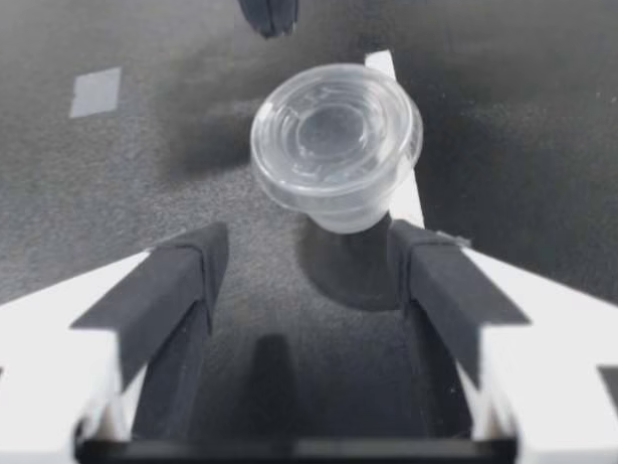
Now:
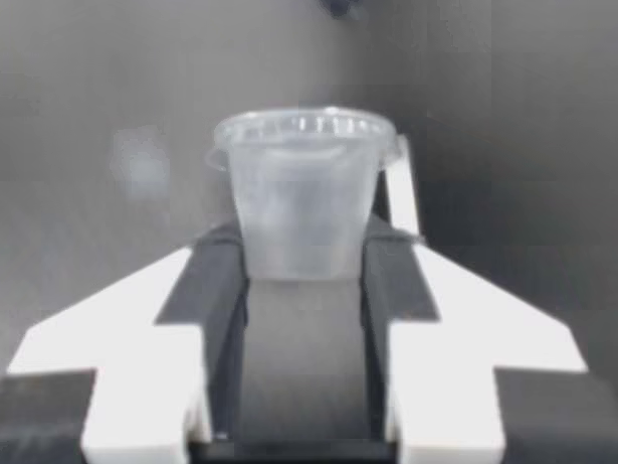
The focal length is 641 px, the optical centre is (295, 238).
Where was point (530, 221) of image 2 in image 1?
[535, 87]
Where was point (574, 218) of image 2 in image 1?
[587, 78]
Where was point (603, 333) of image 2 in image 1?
out of view
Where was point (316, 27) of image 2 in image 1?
out of view
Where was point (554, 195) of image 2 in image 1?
[561, 54]
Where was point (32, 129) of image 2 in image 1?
out of view
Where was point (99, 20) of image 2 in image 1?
out of view
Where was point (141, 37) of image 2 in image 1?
out of view
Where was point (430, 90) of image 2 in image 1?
out of view
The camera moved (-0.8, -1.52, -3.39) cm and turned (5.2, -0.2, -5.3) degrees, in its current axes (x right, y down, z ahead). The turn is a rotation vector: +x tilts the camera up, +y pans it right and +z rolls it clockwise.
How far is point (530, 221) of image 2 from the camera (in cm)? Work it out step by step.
Same point in image 1: (535, 87)
Lens distortion: small
With the camera's turn undone = (535, 87) rotated by (-5.2, 0.2, 5.3) degrees = (544, 169)
Disparity in y = 169 - 221 = -52 px
Pixels from centre = 169 - 238 = -69 px
Depth = (focal length * move down - pixels from centre * move ahead) / disparity = (641 * (-1.52) - (-69) * (-3.39)) / (-52) = (-974.32 - 233.91) / (-52) = -1208.23 / (-52) = 23.2 cm
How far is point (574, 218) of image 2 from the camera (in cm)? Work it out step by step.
Same point in image 1: (587, 78)
Lens distortion: small
With the camera's turn undone = (587, 78) rotated by (-5.2, 0.2, 5.3) degrees = (596, 165)
Disparity in y = 165 - 218 = -53 px
Pixels from centre = 165 - 238 = -73 px
Depth = (focal length * move down - pixels from centre * move ahead) / disparity = (641 * (-1.52) - (-73) * (-3.39)) / (-53) = (-974.32 - 247.47) / (-53) = -1221.79 / (-53) = 23.1 cm
